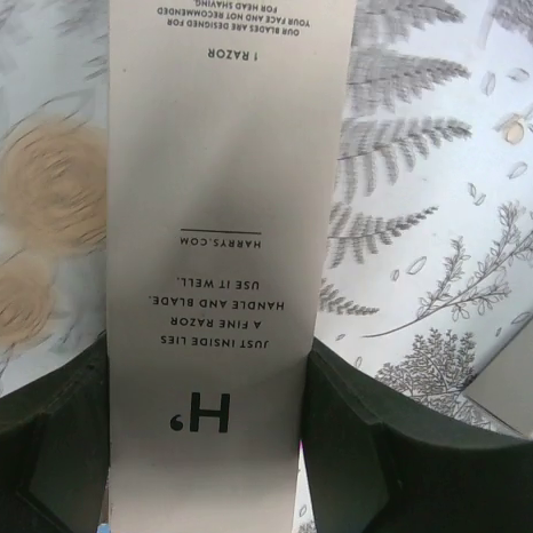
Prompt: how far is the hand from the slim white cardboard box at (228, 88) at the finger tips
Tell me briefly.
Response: Right now, the slim white cardboard box at (228, 88) is 78 mm from the gripper tips.

